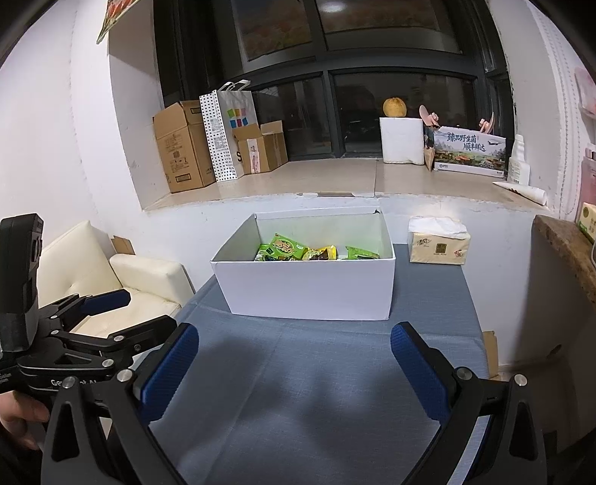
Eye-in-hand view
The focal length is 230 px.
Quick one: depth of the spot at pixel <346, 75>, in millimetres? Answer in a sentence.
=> Measured from the camera, the spot at pixel <346, 75> is 839 mm away.
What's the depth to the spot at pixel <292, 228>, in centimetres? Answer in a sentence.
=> Seen from the camera, the spot at pixel <292, 228> lies at a depth of 53.0 cm.
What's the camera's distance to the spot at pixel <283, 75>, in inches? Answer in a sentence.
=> Seen from the camera, the spot at pixel <283, 75> lies at a depth of 35.0 in.
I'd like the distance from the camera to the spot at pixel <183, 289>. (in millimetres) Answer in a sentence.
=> The camera sees the spot at pixel <183, 289> at a depth of 915 mm.
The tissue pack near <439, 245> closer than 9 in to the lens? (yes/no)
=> no
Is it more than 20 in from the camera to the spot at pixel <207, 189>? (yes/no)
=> yes
